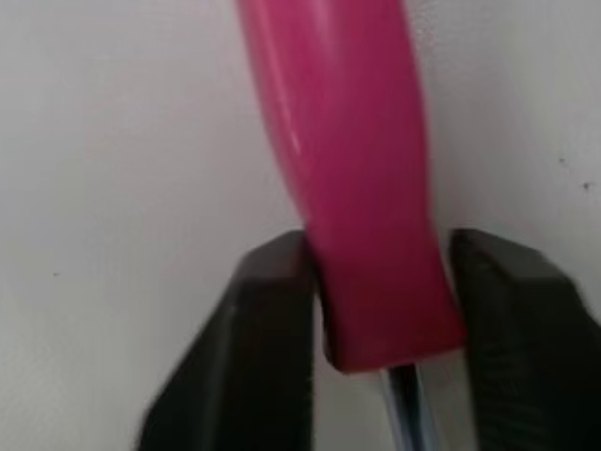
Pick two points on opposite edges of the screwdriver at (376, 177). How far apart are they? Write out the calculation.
Real size ≈ 1.6 cm
Edge pixels: (292, 196), (426, 167)
Size in the image = √((426 − 292)² + (196 − 167)²) = 137 px
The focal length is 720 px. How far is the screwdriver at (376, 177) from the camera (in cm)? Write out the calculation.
Depth = focal length × real size / size in the image = 720 × 1.6 / 137 = 8.4 cm
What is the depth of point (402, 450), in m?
0.09
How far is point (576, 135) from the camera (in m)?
0.10
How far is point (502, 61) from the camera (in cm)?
10.2
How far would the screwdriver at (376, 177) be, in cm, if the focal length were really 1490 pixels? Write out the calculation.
Depth = focal length × real size / size in the image = 1490 × 1.6 / 137 = 17.4 cm
